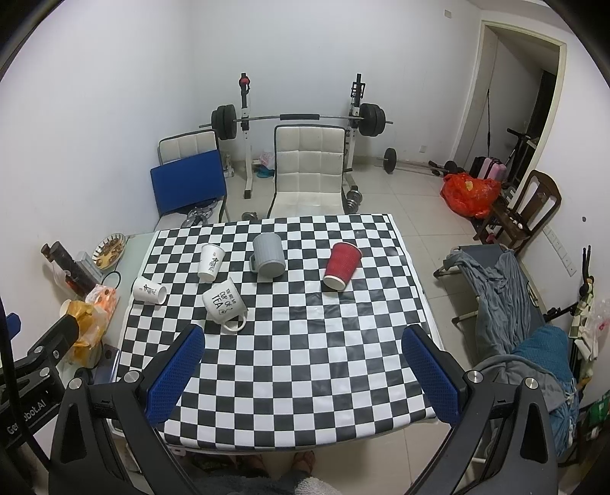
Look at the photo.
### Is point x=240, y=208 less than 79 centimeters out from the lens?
no

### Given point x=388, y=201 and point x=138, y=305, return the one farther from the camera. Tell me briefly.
Checking point x=388, y=201 against point x=138, y=305, the farther from the camera turns out to be point x=388, y=201.

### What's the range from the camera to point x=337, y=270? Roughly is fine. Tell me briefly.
Point x=337, y=270 sits 59 centimeters from the camera.

